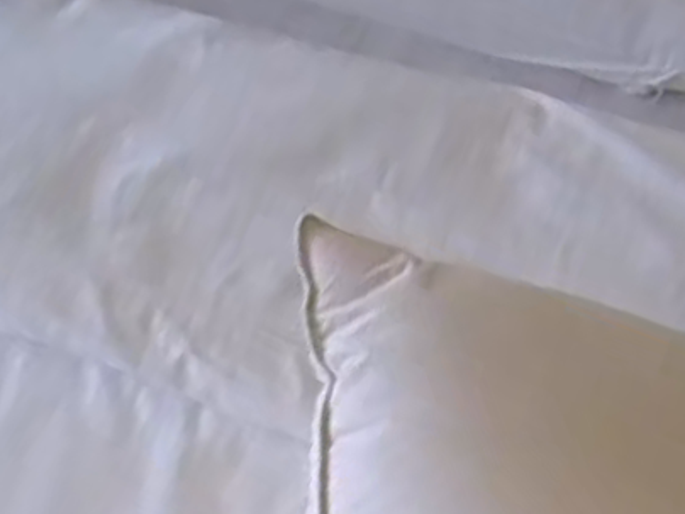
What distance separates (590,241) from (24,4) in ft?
1.845

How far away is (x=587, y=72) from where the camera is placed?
98.3 centimetres

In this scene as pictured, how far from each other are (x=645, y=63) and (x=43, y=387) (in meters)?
0.580

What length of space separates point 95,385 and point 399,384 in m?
0.334

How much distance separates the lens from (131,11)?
1.034 metres

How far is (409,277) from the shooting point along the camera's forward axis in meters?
0.629

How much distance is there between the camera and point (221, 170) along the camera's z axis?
91.1 cm

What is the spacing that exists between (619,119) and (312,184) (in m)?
0.280

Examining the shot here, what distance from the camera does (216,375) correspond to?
81.4cm

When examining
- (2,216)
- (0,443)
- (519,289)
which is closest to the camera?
(519,289)

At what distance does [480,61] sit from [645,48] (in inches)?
6.31

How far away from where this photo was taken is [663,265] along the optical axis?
2.791 feet

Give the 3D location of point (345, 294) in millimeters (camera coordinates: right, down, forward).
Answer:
(2, 22, 639)

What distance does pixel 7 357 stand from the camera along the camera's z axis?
842 mm

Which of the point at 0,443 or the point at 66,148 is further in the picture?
the point at 66,148

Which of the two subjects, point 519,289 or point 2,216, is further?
point 2,216

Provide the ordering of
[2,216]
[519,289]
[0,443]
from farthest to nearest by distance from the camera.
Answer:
[2,216] > [0,443] > [519,289]

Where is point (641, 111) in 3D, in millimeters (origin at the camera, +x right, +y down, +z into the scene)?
(281, -137, 968)

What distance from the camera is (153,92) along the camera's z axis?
942mm

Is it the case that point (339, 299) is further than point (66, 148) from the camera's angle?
No

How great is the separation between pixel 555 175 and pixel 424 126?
12.5cm

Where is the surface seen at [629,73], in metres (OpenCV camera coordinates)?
(0.269, -0.171, 0.962)

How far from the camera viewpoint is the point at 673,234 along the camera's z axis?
2.815 ft
